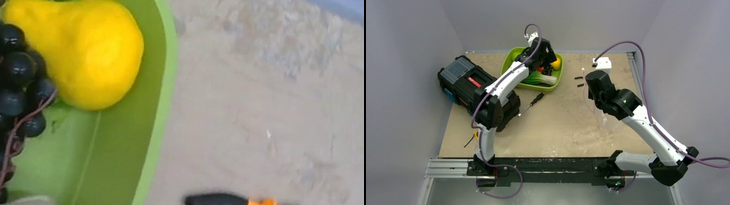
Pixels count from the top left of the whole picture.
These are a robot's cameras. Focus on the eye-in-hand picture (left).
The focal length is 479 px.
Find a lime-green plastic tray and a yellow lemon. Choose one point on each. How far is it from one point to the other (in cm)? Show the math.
Lime-green plastic tray: at (137, 175), depth ≈ 29.4 cm
Yellow lemon: at (87, 48), depth ≈ 28.0 cm
Gap in the image plane ≈ 8.0 cm
Depth gap = 29.4 - 28.0 = 1.4 cm
Distance = √(gap in the image plane² + depth gap²) = √(8.0² + 1.4²) = 8.1 cm
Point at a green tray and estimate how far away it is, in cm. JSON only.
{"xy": [143, 142], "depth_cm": 30.0}
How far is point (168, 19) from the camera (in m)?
0.305
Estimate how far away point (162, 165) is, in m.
0.394
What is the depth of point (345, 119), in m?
0.504
